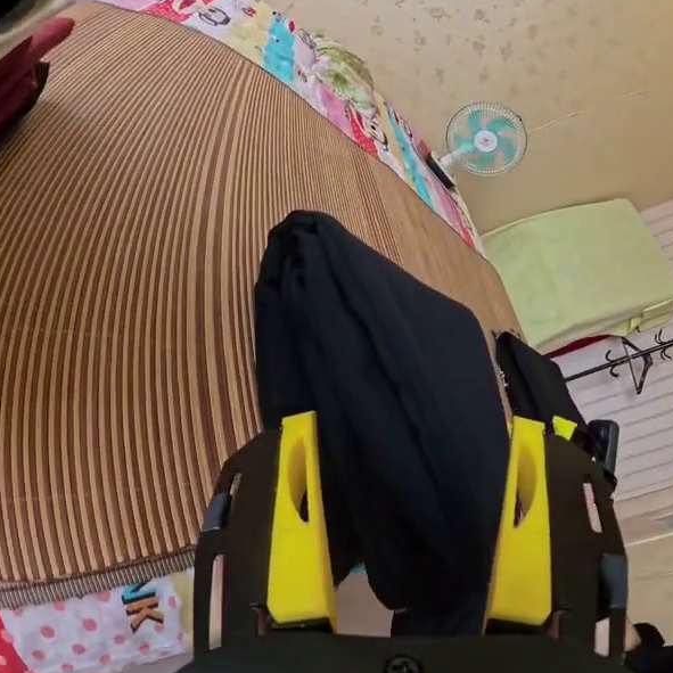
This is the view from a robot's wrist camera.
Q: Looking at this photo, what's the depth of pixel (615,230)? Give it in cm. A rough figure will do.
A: About 168 centimetres
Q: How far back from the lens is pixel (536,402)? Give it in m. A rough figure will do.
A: About 0.73 metres
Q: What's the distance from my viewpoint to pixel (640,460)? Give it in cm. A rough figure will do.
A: About 150 centimetres
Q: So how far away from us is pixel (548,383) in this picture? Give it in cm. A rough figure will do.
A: About 80 centimetres
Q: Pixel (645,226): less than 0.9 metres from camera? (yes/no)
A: No
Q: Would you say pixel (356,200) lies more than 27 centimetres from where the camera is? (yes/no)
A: Yes
